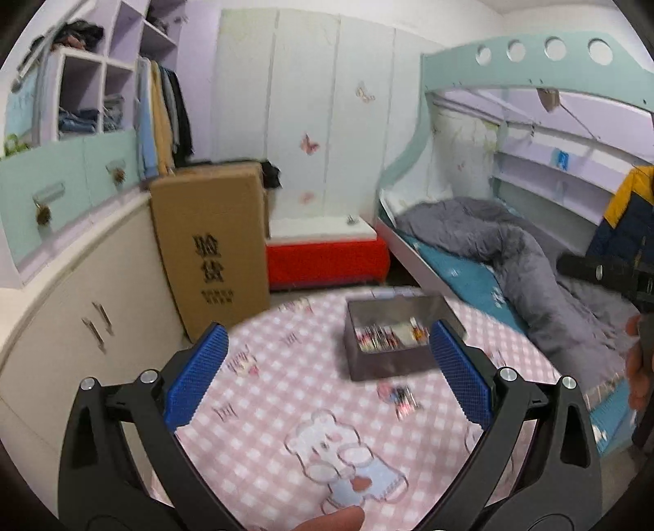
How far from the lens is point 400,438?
0.690 ft

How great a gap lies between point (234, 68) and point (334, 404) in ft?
5.440

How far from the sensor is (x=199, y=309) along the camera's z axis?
3.387ft

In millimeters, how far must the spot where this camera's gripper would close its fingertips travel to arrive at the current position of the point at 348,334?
190

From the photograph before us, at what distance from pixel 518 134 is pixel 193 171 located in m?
2.354

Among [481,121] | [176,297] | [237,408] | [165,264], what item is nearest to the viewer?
[237,408]

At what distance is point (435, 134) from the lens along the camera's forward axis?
1597mm

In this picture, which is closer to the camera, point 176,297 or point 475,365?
point 475,365

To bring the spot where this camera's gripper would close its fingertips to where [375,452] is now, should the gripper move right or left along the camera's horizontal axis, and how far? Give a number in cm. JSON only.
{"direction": "right", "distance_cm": 4.9}

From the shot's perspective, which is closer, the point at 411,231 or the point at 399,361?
the point at 399,361

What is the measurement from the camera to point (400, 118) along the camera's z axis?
4.943 feet

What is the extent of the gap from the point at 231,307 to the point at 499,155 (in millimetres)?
2339

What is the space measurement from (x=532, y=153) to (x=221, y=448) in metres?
2.305

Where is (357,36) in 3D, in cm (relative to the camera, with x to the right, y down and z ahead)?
(18.2, -140.3, 118.0)

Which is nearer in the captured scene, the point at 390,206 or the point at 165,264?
the point at 165,264

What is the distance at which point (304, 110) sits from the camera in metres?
1.375

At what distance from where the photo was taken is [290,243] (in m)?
1.407

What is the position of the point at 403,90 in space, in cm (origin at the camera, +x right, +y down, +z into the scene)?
(51.0, -110.2, 141.4)

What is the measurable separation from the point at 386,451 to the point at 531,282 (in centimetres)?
87.5

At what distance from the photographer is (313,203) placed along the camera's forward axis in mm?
1671

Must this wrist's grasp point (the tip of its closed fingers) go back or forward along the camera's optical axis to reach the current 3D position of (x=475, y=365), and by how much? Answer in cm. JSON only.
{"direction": "back", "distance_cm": 5.9}

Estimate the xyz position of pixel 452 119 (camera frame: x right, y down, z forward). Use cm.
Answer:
(94.1, -101.4, 156.0)

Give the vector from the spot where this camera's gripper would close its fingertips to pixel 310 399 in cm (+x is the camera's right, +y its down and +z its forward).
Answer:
(-2.1, 13.6, 12.7)

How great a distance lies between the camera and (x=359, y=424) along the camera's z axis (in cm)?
22.9

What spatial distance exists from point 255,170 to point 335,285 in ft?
3.216

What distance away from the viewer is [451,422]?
220 mm

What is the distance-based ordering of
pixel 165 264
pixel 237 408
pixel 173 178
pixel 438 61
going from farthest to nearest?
pixel 438 61, pixel 165 264, pixel 173 178, pixel 237 408
